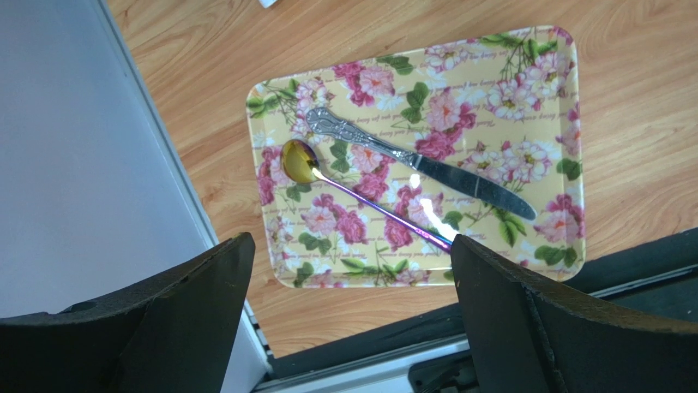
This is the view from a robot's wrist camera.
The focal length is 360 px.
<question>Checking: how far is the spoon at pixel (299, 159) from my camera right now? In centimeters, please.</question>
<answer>35.3</answer>
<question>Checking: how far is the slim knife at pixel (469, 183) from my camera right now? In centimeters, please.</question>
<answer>32.1</answer>
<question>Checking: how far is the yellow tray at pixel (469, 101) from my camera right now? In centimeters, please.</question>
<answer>31.2</answer>
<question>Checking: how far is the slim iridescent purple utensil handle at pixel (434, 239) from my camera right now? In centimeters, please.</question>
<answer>33.9</answer>
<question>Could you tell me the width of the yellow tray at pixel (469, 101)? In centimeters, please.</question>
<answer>29.9</answer>
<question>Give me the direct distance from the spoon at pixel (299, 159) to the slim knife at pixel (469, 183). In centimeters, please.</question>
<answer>16.4</answer>
